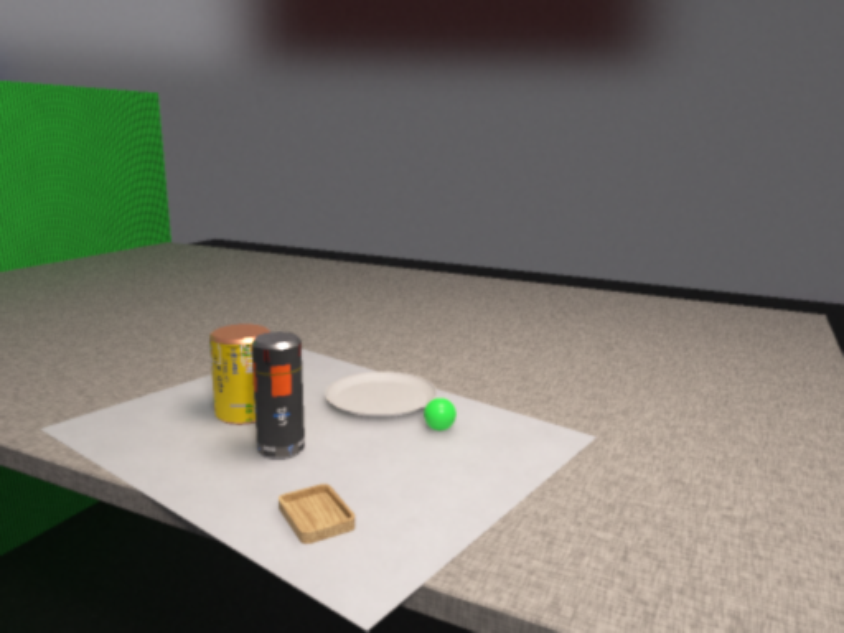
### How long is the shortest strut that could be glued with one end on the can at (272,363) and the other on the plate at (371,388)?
8.1 cm

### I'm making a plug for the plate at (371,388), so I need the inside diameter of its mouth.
14.8 cm

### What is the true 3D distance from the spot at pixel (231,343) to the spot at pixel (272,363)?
11.2 cm

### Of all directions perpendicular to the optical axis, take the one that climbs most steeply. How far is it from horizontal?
74°

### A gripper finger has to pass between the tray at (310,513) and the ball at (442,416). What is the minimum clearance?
17.2 cm

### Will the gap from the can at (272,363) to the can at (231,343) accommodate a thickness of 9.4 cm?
no

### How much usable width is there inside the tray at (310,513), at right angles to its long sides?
4.6 cm

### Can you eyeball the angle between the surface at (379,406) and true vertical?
86°

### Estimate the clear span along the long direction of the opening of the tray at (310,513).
6.5 cm

